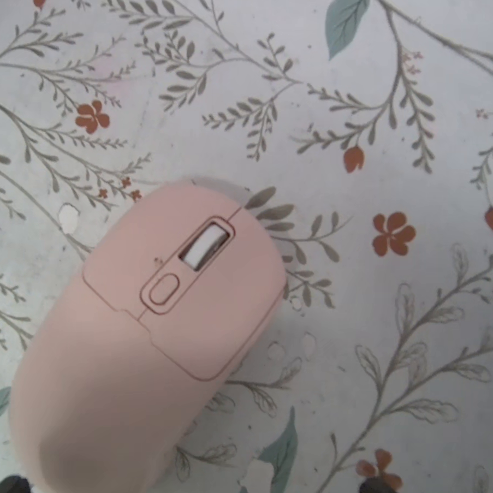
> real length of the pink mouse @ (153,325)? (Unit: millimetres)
approximately 106 mm
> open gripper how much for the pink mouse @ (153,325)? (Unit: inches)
approximately 2.1 in
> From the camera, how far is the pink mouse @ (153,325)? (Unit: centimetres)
approximately 10.3 cm
